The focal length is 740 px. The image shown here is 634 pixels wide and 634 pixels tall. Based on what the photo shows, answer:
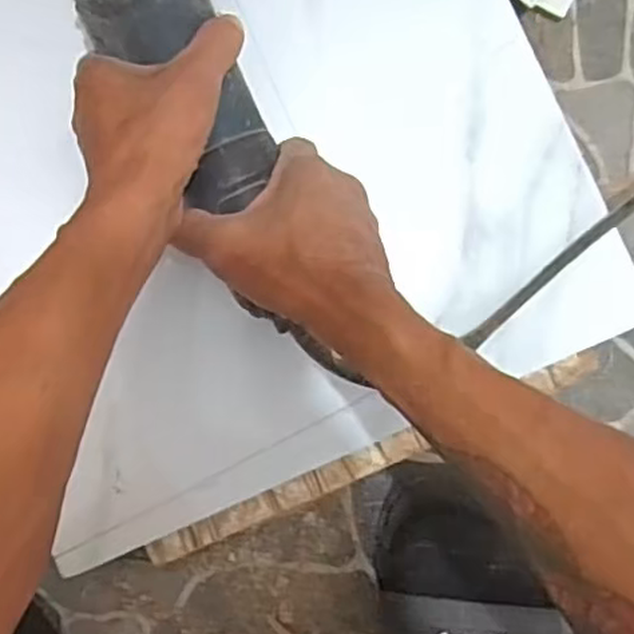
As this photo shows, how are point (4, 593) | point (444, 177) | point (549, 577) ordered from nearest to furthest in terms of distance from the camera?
point (4, 593) < point (549, 577) < point (444, 177)

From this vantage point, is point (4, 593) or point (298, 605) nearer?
point (4, 593)

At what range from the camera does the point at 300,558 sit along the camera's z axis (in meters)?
0.503

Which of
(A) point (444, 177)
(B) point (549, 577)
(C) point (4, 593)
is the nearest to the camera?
(C) point (4, 593)

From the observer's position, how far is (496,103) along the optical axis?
18.25 inches

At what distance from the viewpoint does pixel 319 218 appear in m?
0.353

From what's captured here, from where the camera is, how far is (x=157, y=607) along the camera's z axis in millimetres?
498

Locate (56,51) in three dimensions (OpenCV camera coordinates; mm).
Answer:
(-162, -165, 443)

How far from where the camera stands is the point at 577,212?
47.1 centimetres

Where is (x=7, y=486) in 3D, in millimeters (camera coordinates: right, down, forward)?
(-96, 52, 220)

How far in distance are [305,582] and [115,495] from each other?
14.3 centimetres

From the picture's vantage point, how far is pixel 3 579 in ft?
0.710

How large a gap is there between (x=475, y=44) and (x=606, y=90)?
0.331ft

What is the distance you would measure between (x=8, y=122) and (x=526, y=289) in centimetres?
33.4

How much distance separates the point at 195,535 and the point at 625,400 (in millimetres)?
291

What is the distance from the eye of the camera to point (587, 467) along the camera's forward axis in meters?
0.277

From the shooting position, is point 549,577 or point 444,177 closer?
point 549,577

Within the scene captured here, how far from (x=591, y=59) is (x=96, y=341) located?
0.383 metres

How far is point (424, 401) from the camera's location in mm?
317

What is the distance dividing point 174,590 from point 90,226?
0.297m

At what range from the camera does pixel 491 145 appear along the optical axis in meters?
0.465

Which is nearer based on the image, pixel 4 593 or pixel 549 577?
pixel 4 593

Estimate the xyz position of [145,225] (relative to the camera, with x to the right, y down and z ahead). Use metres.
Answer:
(-0.077, -0.041, 0.324)
